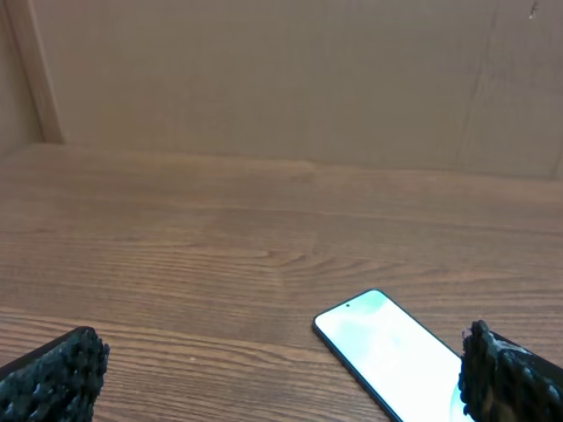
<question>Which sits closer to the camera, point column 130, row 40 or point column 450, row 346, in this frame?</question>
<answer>Point column 450, row 346 sits closer.</answer>
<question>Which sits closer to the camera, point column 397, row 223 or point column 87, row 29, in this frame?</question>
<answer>Point column 397, row 223 sits closer.</answer>
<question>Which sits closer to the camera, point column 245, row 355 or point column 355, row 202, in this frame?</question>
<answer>Point column 245, row 355 sits closer.</answer>
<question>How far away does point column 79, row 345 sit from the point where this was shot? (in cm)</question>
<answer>I'd say 8.6 cm.</answer>
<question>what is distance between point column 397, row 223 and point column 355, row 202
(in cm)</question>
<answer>It's about 6.8 cm.</answer>
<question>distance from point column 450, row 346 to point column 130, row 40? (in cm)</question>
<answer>They're about 59.3 cm apart.</answer>
